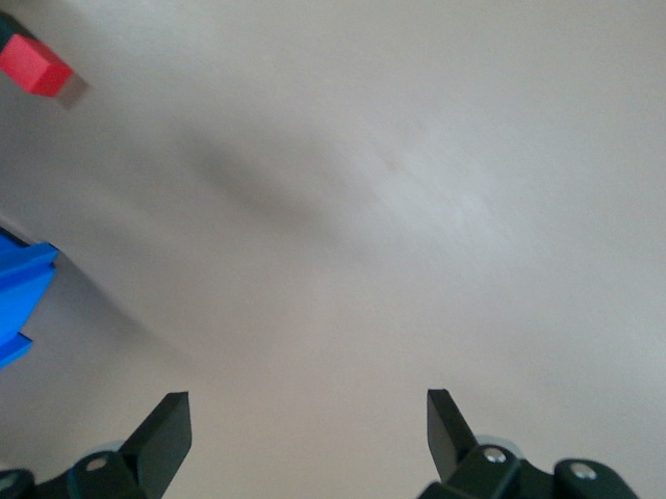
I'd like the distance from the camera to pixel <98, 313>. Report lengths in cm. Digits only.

46

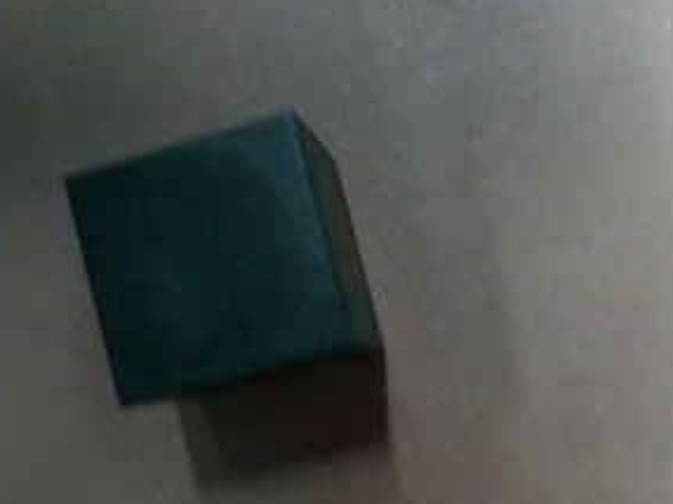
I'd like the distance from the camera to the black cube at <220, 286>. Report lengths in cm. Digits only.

13

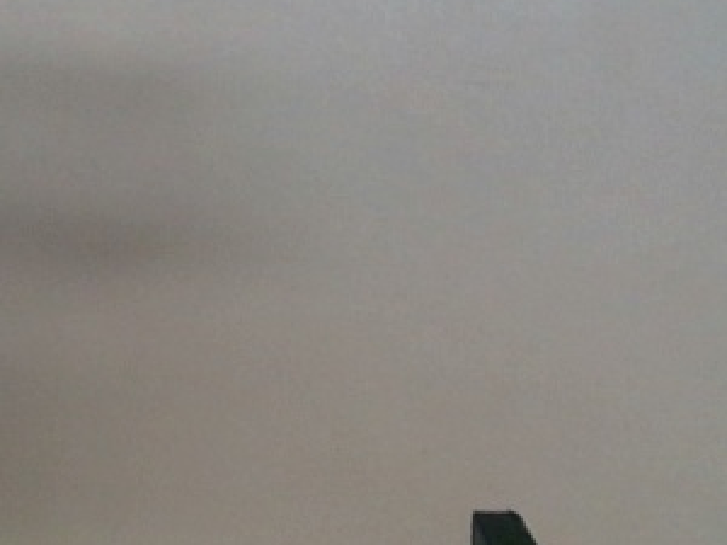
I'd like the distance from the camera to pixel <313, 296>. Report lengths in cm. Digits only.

61

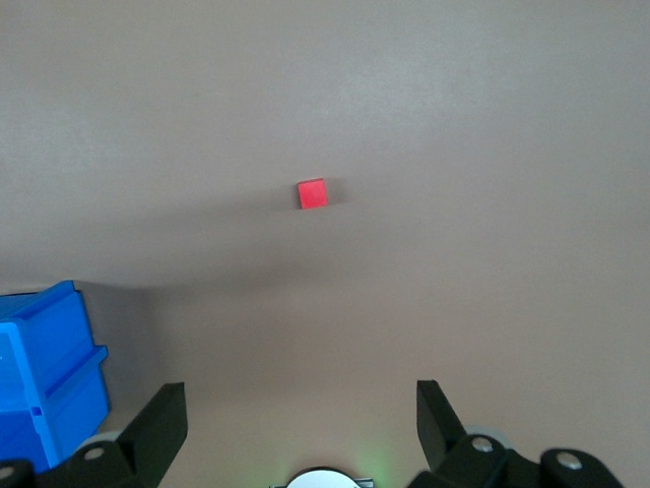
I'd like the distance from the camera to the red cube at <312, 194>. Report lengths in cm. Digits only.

54

